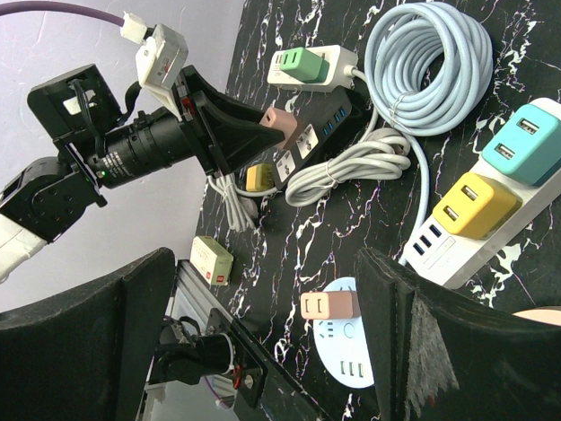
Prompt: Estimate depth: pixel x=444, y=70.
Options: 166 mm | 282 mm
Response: 282 mm

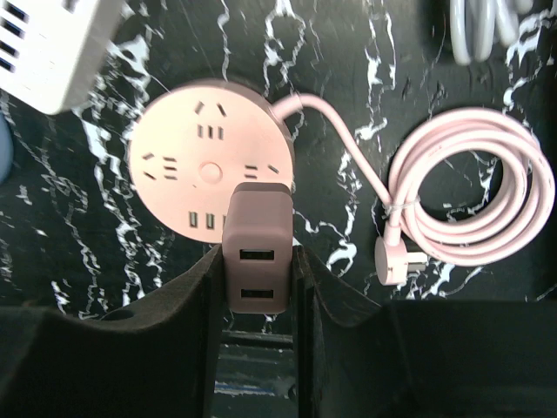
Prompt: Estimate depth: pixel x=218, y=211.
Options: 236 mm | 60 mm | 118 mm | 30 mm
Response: 236 mm

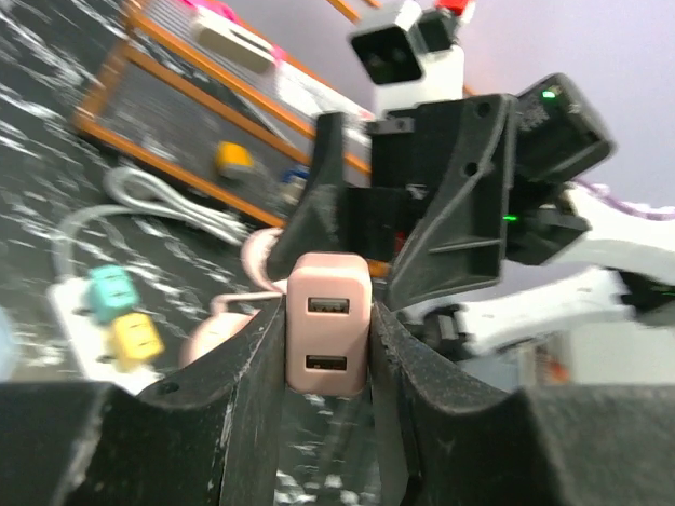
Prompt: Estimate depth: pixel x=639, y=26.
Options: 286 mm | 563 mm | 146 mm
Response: 563 mm

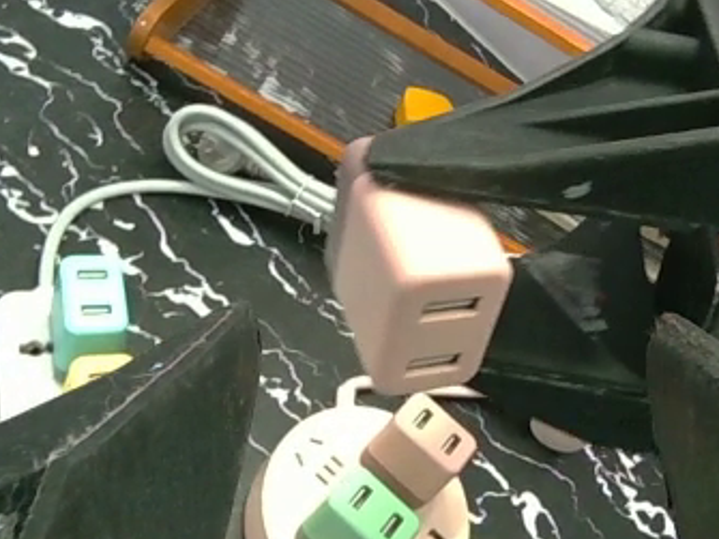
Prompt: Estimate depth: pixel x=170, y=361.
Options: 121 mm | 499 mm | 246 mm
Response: 121 mm

